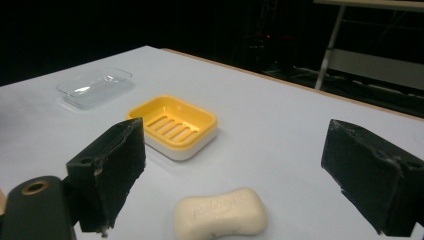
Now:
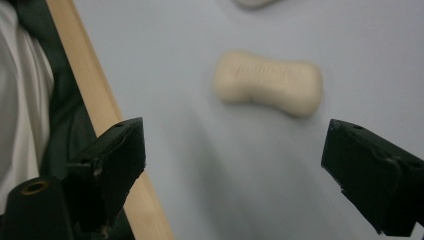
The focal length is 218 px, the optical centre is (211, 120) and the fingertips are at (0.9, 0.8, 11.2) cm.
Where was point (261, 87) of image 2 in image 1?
[217, 221]
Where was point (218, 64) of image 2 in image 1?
[175, 214]
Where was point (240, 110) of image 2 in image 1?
out of view
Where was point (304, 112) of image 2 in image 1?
[259, 228]
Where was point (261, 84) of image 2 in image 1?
[217, 218]
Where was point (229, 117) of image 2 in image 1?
out of view
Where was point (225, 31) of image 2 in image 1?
[170, 183]
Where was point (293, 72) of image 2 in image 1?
[236, 199]
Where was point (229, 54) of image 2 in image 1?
[182, 202]
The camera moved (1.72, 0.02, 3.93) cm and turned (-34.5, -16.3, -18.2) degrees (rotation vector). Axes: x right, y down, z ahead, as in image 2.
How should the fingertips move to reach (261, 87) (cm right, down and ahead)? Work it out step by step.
In image 1: (217, 221)
Lens distortion: small
Without the rotation = (217, 221) rotated by (34.5, 16.3, 18.2) degrees = (269, 92)
Disparity in x = 269 - 261 = 8 px, too small to triangulate
Depth by eye ≈ 17.5 cm
Right of the camera = (x - centre x) * depth / focal length = (261 - 211) * 17.5 / 218 = 4.0 cm
Down from the camera = (y - centre y) * depth / focal length = (87 - 120) * 17.5 / 218 = -2.6 cm
From the fingertips = (right, down, depth) - fingertips = (4.0, -2.6, 17.5) - (0.9, 0.8, 11.2) = (3.1, -3.4, 6.3) cm
Between the fingers? no
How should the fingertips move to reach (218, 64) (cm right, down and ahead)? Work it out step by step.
In image 1: (175, 214)
Lens distortion: small
Without the rotation = (175, 214) rotated by (34.5, 16.3, 18.2) degrees = (233, 73)
Disparity in x = 233 - 218 = 15 px
Pixels from centre = 233 - 211 = 22 px
Depth = (focal length * move right - pixels from centre * move ahead) / disparity = (218 * 1.72 - 22 * 3.93) / 15 = (374.96 - 86.46) / 15 = 288.5 / 15 = 19.2 cm
Right of the camera = (x - centre x) * depth / focal length = (218 - 211) * 19.2 / 218 = 0.6 cm
Down from the camera = (y - centre y) * depth / focal length = (64 - 120) * 19.2 / 218 = -4.9 cm
From the fingertips = (right, down, depth) - fingertips = (0.6, -4.9, 19.2) - (0.9, 0.8, 11.2) = (-0.3, -5.7, 8.0) cm
Between the fingers? no
